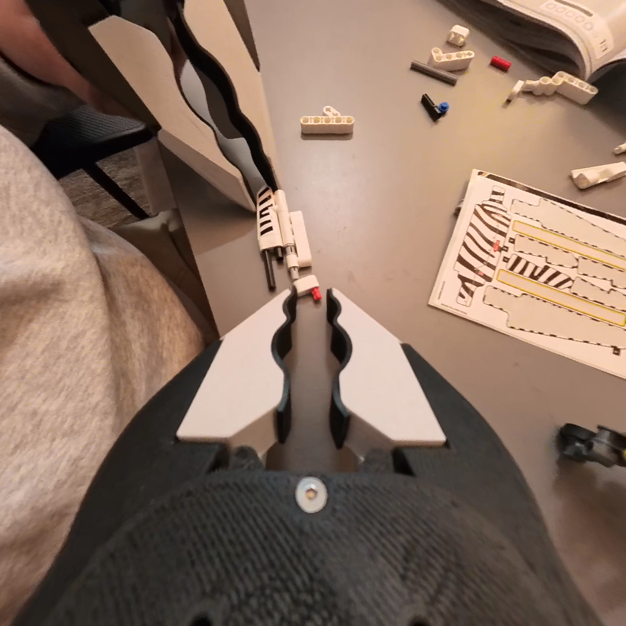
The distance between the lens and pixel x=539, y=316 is 16 cm.
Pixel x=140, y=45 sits 12 cm from the camera.
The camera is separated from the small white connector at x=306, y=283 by 16 cm.
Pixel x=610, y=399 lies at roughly 14 cm from the camera.
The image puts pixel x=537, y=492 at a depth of 13 cm.
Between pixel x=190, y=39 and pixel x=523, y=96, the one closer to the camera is pixel x=190, y=39.
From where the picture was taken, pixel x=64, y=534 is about 12 cm away.
